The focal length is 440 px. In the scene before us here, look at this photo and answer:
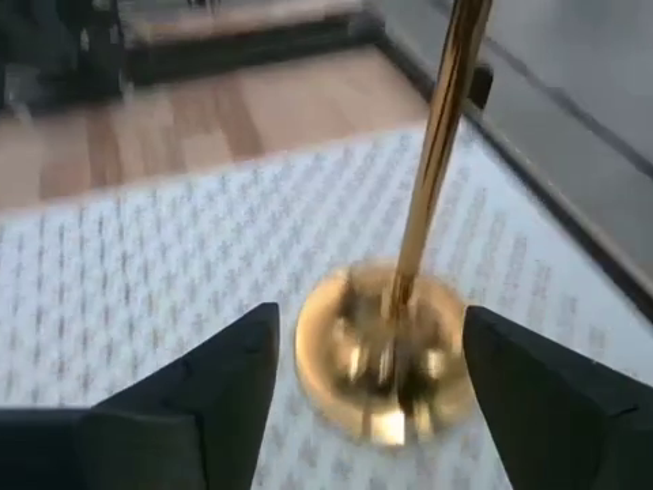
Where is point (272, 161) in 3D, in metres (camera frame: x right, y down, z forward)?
(-0.026, -0.041, 0.220)

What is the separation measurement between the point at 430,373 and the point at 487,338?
0.059 m

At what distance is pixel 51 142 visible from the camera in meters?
0.443

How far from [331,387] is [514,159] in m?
0.348

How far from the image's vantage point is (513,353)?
7.8 centimetres

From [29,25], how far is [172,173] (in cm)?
17.9

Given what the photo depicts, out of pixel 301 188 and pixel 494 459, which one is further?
pixel 301 188

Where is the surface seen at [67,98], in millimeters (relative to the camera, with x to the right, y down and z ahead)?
(-274, -155, 472)

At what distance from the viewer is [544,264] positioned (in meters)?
0.184

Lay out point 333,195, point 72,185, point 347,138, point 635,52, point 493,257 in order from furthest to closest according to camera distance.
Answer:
point 635,52 > point 347,138 > point 72,185 > point 333,195 > point 493,257

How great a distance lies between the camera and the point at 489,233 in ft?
0.635

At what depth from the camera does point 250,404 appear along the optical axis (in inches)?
3.21

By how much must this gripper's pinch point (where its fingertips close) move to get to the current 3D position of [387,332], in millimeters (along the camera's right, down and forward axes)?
(9, 10, 40)

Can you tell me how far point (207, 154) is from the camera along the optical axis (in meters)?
0.435

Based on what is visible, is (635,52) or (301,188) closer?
(301,188)

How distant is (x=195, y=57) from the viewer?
52.5cm

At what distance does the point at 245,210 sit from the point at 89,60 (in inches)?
15.61

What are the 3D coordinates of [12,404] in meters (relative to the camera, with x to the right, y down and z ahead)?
(-0.102, 0.052, 0.144)

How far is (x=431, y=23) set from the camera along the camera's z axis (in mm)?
2567

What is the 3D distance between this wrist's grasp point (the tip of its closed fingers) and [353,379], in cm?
4.2

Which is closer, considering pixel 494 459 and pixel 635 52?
pixel 494 459

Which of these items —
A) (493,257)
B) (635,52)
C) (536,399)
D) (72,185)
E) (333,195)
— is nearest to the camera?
(536,399)

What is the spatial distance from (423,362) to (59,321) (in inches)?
5.19

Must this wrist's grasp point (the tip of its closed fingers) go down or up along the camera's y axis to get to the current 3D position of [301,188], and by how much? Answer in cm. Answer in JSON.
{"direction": "up", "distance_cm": 4.6}

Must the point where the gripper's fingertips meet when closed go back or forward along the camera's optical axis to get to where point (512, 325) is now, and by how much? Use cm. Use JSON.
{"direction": "back", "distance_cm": 2.0}

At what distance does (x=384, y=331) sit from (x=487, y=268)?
0.196ft

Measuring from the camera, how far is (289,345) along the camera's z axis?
15.9cm
